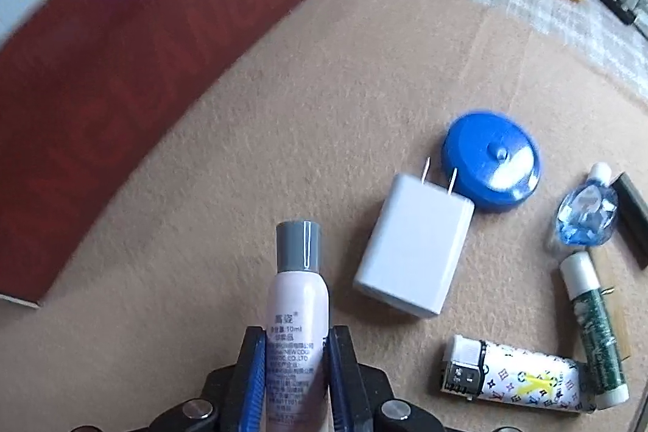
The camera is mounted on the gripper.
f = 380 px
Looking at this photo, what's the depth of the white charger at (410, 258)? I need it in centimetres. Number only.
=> 13.3
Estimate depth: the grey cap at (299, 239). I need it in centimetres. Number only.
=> 12.0
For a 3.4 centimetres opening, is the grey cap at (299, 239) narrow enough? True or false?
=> True
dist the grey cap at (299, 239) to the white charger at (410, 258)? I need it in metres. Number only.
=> 0.044
